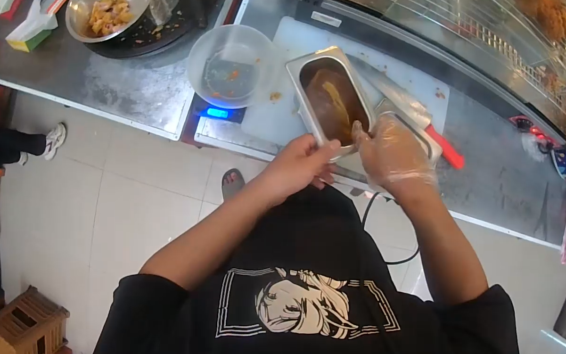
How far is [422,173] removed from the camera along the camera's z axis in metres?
0.354

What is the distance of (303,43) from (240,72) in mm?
152

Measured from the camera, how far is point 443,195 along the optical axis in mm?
616

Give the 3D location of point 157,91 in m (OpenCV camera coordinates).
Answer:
(-0.271, -0.186, 0.572)

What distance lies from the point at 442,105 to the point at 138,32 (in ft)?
2.350

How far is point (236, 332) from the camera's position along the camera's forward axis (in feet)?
0.684

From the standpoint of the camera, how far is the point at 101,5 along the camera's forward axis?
0.483 metres

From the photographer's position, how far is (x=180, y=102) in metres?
0.574

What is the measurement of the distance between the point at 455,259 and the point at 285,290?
0.235 meters

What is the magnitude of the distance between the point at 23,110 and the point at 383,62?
1860mm

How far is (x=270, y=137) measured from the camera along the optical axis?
1.952ft

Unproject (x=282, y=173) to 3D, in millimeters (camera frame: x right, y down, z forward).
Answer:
(0, -6, 417)

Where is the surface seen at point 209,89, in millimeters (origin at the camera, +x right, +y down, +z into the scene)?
(-146, -176, 556)

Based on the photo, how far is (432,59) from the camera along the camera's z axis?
61.0 centimetres

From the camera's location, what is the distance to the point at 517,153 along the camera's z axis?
0.632 meters

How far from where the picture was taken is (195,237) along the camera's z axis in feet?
1.238

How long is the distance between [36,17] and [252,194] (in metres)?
0.742

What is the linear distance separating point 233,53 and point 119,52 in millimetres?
249
